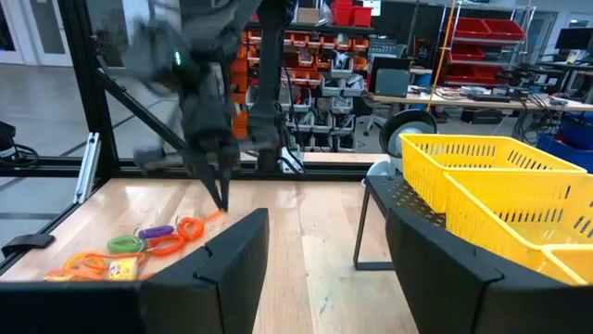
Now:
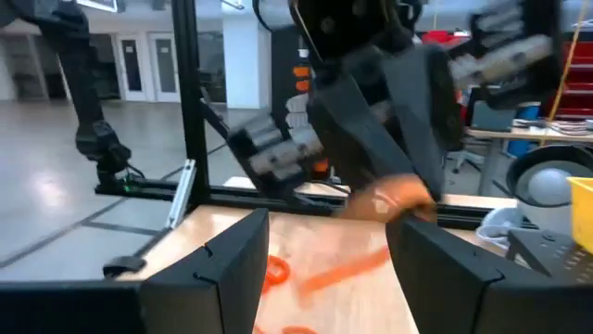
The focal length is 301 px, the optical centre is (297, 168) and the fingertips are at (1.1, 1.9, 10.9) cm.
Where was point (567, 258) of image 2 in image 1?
[396, 190]
